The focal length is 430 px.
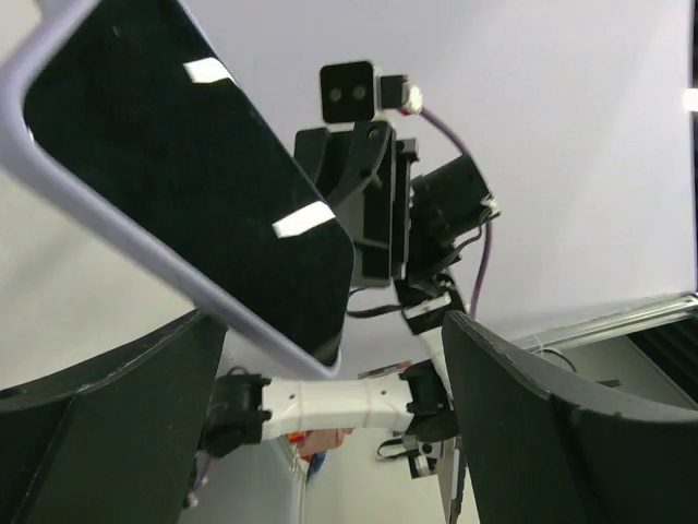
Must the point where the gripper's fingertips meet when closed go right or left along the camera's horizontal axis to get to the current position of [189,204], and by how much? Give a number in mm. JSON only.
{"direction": "left", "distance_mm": 36}

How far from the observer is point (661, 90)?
704 mm

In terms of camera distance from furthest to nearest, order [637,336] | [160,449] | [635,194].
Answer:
[637,336]
[635,194]
[160,449]

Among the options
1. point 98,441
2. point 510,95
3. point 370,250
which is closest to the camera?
point 98,441

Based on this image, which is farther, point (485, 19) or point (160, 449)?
point (485, 19)

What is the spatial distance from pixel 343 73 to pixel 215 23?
0.44m

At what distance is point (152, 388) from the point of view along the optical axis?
0.314 ft

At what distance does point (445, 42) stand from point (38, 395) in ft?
2.33

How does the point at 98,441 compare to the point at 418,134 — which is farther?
the point at 418,134

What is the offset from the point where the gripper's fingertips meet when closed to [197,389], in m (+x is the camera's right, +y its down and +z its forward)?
(-0.038, 0.019, -0.025)

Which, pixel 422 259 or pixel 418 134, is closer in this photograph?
pixel 422 259

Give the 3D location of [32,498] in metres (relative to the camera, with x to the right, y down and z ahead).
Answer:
(-0.047, 0.035, 0.064)

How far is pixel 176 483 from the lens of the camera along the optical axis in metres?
0.11

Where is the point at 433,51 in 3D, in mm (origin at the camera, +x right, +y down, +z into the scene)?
(133, -329, 651)

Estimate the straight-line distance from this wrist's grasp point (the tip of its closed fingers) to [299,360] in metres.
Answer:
0.02

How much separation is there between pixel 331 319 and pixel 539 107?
0.68 meters

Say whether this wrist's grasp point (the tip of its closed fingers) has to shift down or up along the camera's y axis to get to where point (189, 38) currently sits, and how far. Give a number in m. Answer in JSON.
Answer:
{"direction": "up", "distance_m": 0.075}

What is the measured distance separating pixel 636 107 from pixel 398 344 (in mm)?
602

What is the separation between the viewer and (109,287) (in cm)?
54.1

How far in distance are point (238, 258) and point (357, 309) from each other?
722 mm

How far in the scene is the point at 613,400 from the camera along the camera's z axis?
0.07m

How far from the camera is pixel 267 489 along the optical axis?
2.802 ft

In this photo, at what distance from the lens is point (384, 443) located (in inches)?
108.67

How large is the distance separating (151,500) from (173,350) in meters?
0.03

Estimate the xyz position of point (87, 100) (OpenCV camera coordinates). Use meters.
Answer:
(-0.052, -0.033, 0.086)

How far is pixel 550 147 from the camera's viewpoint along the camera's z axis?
0.73 m

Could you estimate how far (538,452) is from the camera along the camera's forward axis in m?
0.07
